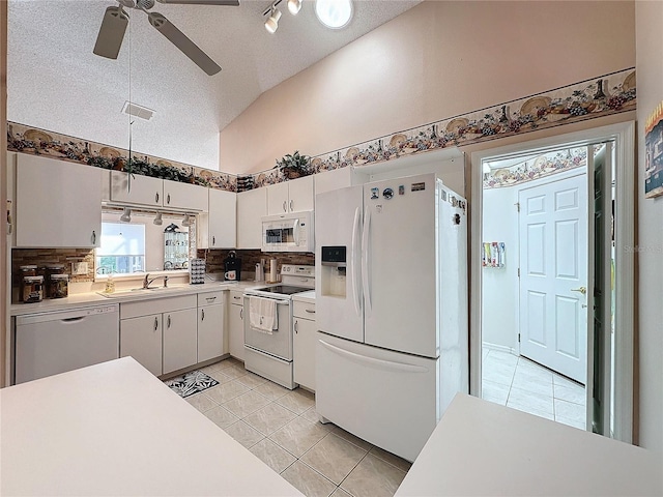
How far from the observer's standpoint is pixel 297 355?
2.63 m

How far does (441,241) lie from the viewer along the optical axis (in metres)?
1.72

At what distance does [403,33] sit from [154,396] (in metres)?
3.25

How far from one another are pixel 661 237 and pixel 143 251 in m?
4.23

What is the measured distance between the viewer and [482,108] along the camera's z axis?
2.23m

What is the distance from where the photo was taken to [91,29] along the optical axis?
265cm

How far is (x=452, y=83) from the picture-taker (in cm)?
238

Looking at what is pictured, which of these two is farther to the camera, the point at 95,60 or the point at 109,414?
the point at 95,60

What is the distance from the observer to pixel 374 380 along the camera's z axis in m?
1.87

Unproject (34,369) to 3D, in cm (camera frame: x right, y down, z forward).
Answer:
(-224, 91, 216)

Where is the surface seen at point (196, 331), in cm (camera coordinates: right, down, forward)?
(-147, 91, 311)

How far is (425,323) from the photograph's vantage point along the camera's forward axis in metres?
1.68

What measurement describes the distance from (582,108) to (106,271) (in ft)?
14.2

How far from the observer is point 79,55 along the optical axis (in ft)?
9.32

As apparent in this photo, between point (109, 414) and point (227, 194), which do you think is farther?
point (227, 194)

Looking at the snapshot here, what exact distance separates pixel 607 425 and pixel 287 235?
113 inches

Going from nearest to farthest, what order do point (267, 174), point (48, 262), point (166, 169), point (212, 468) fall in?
point (212, 468), point (48, 262), point (166, 169), point (267, 174)

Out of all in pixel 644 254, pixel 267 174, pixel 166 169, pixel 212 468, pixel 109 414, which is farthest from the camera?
pixel 267 174

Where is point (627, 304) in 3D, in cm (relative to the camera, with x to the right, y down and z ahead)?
(177, 34, 170)

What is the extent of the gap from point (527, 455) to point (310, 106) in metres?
3.55

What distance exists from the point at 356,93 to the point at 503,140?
5.14 ft

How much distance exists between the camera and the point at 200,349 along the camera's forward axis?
10.3 ft
